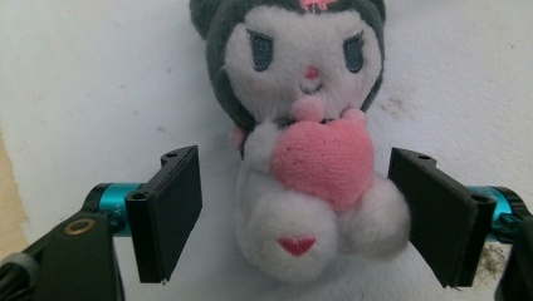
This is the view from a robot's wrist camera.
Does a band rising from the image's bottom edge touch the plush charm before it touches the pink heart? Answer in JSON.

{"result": "no"}

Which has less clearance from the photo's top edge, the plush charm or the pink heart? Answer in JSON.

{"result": "the plush charm"}

